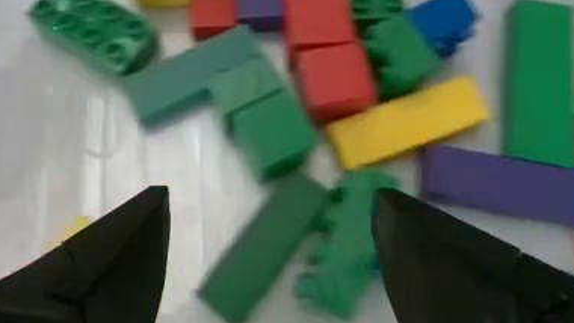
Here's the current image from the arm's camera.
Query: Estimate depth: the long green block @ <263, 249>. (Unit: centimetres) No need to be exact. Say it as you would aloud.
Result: twenty-two centimetres
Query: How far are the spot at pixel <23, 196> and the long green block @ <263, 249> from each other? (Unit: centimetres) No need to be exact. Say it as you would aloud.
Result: twelve centimetres
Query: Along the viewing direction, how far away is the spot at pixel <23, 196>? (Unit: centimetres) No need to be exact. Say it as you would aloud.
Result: twenty-three centimetres
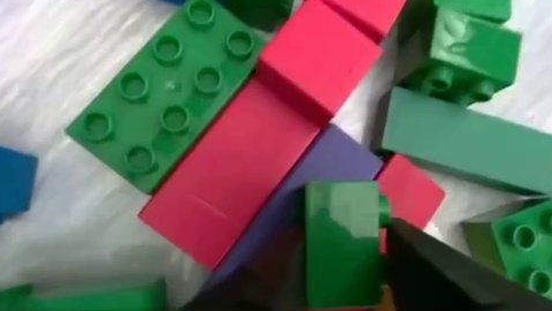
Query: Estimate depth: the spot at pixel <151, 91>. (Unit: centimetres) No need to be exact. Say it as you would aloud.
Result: twelve centimetres
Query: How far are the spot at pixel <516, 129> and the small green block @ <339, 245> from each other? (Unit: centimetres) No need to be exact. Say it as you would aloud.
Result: ten centimetres
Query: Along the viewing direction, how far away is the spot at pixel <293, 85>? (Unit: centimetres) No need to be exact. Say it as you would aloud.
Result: twelve centimetres
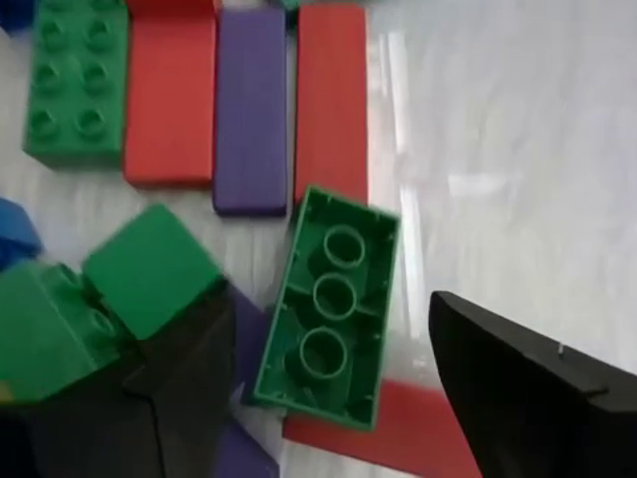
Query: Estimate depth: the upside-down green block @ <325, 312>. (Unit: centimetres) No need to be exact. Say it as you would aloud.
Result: twelve centimetres
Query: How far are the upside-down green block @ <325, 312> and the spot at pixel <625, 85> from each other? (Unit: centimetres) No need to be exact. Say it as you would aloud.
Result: fifteen centimetres
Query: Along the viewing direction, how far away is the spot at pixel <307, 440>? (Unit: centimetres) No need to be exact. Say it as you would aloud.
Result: thirteen centimetres
